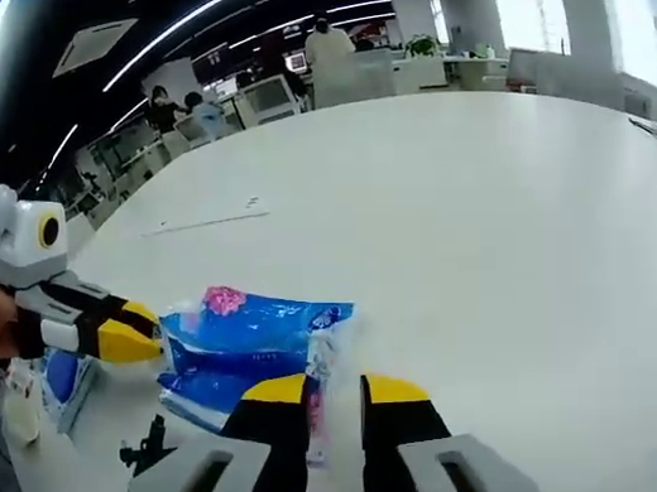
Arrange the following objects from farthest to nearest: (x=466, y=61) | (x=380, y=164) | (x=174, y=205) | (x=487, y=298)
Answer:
1. (x=466, y=61)
2. (x=174, y=205)
3. (x=380, y=164)
4. (x=487, y=298)

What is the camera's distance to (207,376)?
0.148 metres

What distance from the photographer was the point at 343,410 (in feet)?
0.408

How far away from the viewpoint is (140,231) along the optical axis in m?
0.432

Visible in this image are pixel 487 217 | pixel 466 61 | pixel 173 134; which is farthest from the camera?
pixel 173 134

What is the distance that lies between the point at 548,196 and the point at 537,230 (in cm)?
6.8

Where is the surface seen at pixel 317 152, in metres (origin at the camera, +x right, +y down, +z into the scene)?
(-0.018, -0.161, 0.438)

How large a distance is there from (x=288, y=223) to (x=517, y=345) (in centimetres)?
23.7

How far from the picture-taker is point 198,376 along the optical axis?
0.149 metres

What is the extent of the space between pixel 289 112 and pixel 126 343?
2.525 m

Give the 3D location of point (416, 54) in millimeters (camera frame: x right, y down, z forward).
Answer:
(1052, -2330, 2496)

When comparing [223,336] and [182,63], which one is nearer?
[223,336]

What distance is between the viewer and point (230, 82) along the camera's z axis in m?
2.898

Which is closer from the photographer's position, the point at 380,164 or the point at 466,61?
the point at 380,164

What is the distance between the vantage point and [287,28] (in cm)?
235.4

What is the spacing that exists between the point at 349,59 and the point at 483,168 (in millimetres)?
1289

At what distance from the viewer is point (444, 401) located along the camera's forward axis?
112mm

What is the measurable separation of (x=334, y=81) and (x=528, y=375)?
1.518m

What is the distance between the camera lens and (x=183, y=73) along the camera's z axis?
4.146 meters

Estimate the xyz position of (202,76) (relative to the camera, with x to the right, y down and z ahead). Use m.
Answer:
(-1.697, -2.325, 2.794)

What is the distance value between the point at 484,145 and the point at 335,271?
29.5 centimetres

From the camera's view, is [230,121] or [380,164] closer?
[380,164]

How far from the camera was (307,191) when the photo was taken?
33.0 cm
